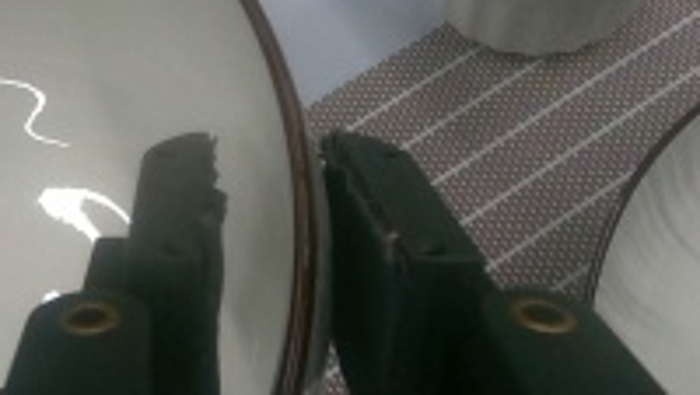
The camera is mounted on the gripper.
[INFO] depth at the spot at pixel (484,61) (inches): 8.7
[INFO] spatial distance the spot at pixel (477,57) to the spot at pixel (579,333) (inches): 6.3
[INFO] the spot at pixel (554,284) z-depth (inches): 7.9
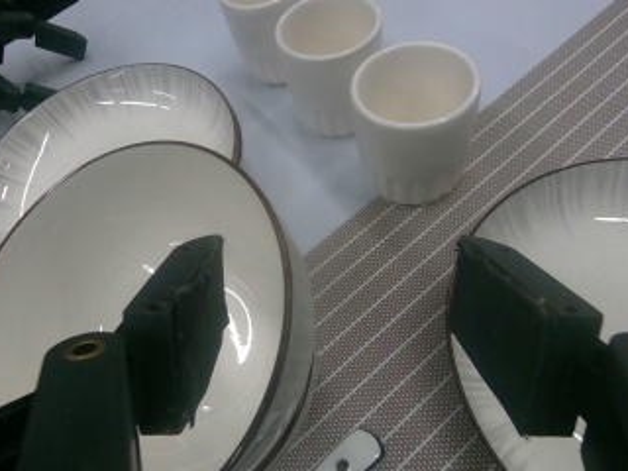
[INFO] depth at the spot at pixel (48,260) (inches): 6.5
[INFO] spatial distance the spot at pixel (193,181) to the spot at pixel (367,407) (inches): 5.3
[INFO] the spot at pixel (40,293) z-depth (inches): 6.5
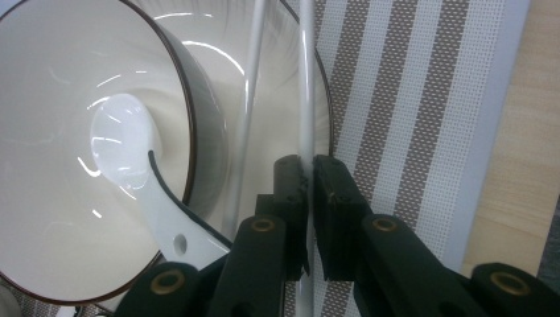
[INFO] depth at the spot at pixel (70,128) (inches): 5.7
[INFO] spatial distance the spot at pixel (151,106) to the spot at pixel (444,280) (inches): 5.7
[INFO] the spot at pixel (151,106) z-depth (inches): 5.8
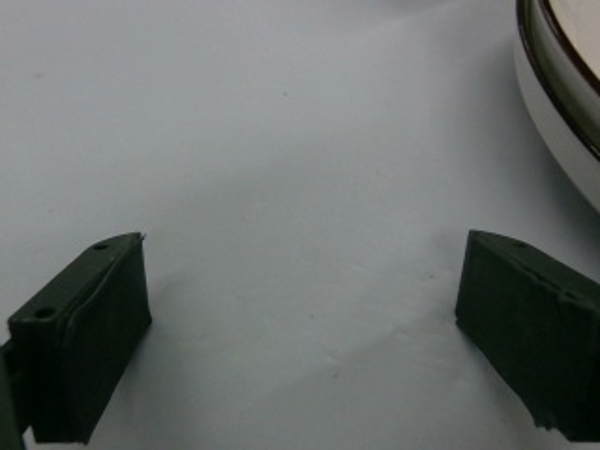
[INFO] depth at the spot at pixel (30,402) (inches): 2.3
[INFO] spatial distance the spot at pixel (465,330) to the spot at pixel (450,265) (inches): 0.7
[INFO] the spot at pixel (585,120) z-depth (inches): 3.6
